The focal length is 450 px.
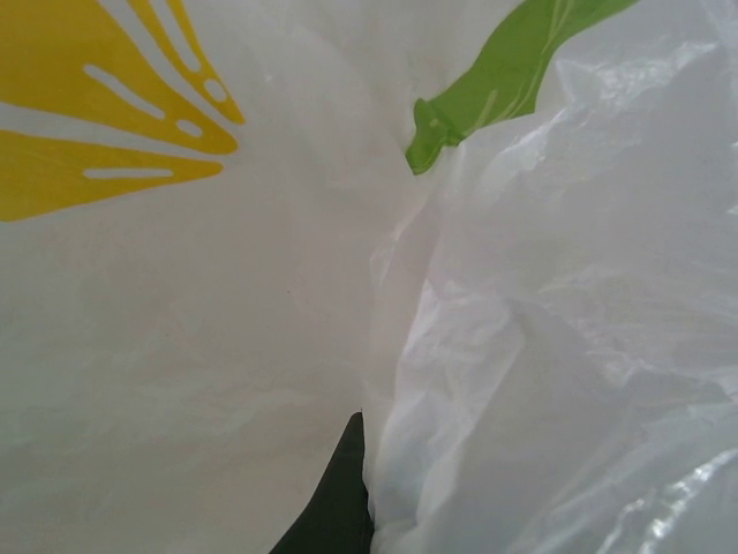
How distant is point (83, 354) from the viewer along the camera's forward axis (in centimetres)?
20.6

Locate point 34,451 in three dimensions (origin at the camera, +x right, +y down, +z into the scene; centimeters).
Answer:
(-13.9, 7.2, 18.7)

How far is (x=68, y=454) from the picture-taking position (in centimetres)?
19.7

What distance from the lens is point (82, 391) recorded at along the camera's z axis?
8.04 inches

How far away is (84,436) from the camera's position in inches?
7.98

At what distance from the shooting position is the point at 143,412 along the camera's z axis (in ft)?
0.724

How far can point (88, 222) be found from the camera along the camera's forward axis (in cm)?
21.6

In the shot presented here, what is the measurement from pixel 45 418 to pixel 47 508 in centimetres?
3.6

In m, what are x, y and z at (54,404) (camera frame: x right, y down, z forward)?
(-0.137, 0.055, 0.196)

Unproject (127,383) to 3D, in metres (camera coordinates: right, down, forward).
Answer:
(-0.117, 0.051, 0.218)

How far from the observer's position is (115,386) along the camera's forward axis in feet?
0.705

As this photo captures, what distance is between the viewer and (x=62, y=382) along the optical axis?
199 mm

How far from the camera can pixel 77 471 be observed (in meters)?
0.198

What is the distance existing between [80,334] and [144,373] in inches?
1.40
